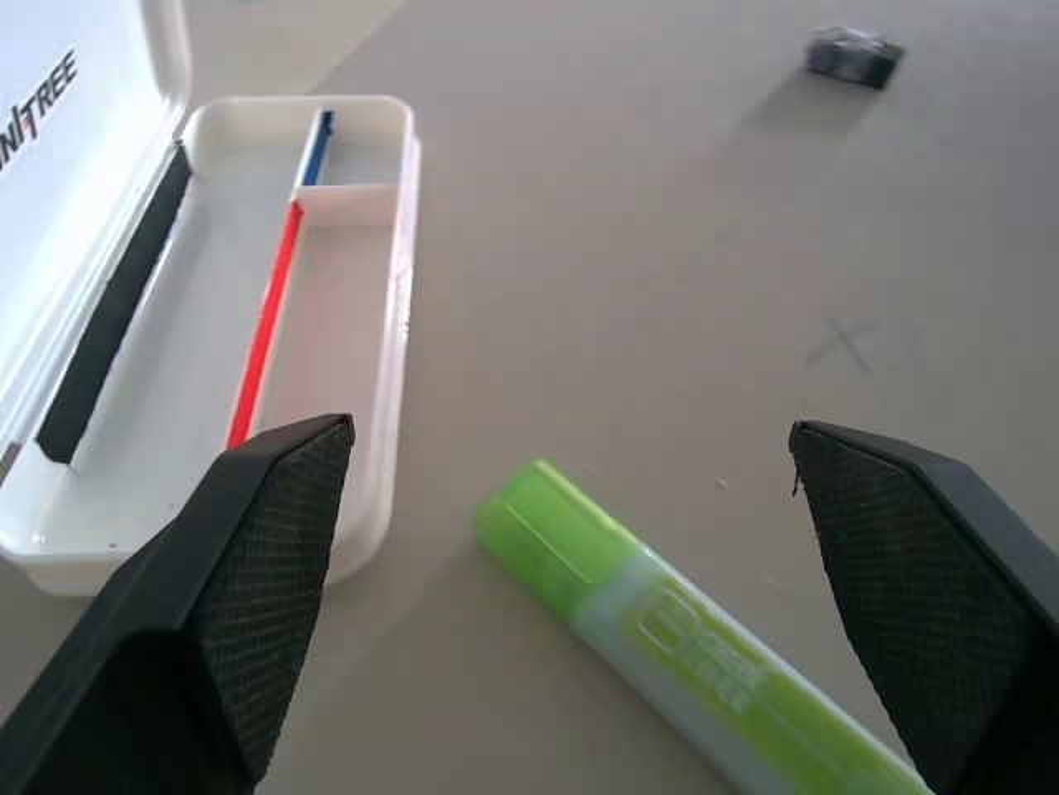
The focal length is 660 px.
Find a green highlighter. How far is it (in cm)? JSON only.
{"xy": [778, 737], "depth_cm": 11.9}
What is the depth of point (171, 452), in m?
0.164
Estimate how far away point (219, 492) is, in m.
0.071
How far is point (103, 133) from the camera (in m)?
0.182
